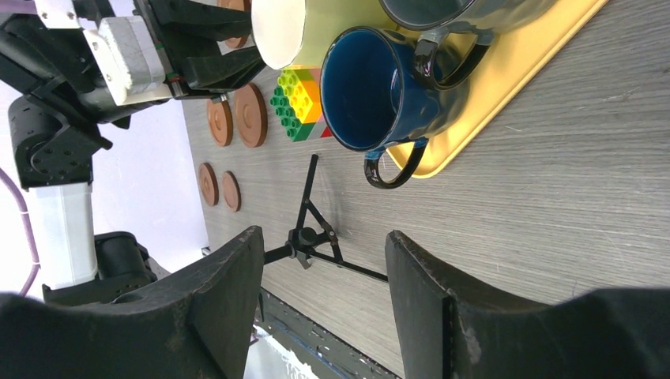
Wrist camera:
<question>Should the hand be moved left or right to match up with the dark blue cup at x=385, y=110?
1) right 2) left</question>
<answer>1)</answer>
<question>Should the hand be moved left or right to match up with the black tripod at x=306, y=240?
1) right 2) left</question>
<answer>2)</answer>
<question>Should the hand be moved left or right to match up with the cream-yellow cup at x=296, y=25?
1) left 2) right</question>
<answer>1)</answer>
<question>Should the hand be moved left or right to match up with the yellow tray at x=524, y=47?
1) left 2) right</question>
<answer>2)</answer>
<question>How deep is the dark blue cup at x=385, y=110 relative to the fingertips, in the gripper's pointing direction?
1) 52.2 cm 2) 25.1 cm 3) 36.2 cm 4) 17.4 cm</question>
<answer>4)</answer>
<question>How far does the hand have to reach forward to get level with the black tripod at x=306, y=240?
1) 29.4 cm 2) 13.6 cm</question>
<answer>2)</answer>
